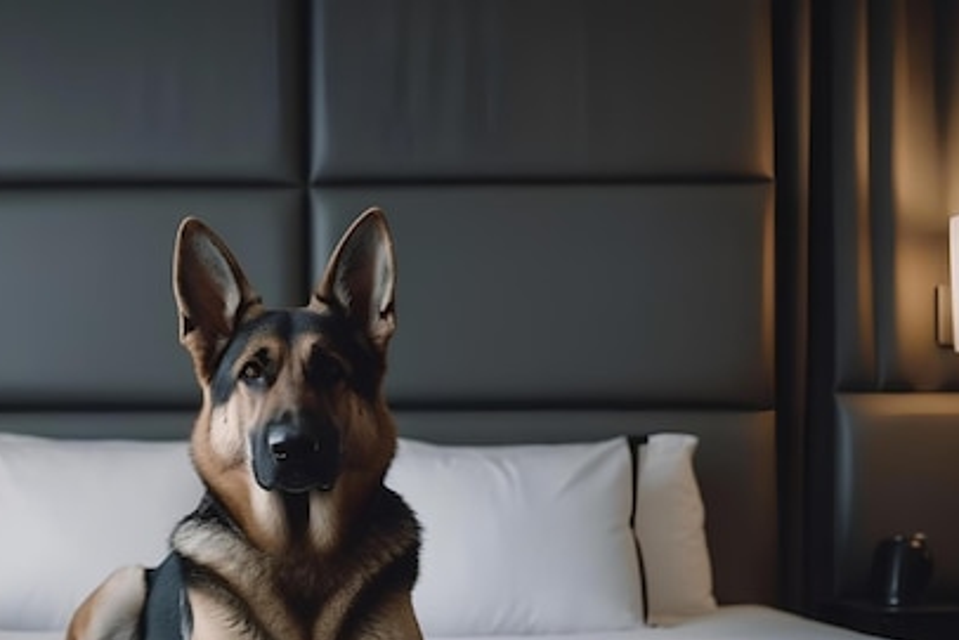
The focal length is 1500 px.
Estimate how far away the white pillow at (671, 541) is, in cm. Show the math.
Edge pixels: (654, 434), (676, 623)
Physical size ≈ 38.9 cm
Apparent size = √((676 − 654)² + (623 − 434)²) = 190 px
Distance from the camera = focal length × physical size / apparent size = 1500 × 38.9 / 190 = 307.1 cm
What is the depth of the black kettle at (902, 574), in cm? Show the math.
Edge pixels: (899, 534), (899, 606)
Physical size ≈ 15.3 cm
Apparent size = 606 − 534 = 72 px
Distance from the camera = focal length × physical size / apparent size = 1500 × 15.3 / 72 = 318.8 cm
